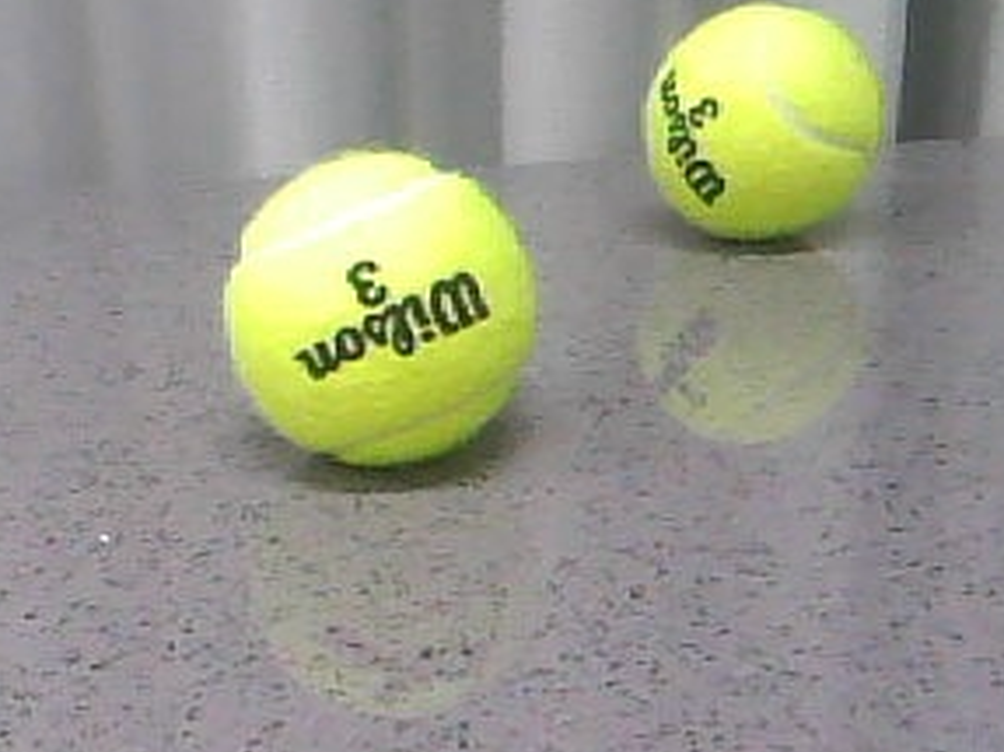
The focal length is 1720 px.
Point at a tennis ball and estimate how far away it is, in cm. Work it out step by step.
Pixel: (383, 281)
Edges: (327, 452), (431, 166)
Size in pixels = √((431 − 327)² + (452 − 166)²) = 304 px
Real size ≈ 6.0 cm
Distance = focal length × real size ÷ size in pixels = 1720 × 6.0 ÷ 304 = 33.9 cm
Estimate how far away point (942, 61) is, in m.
0.60
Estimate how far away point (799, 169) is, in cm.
47.1
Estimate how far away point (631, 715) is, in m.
0.28
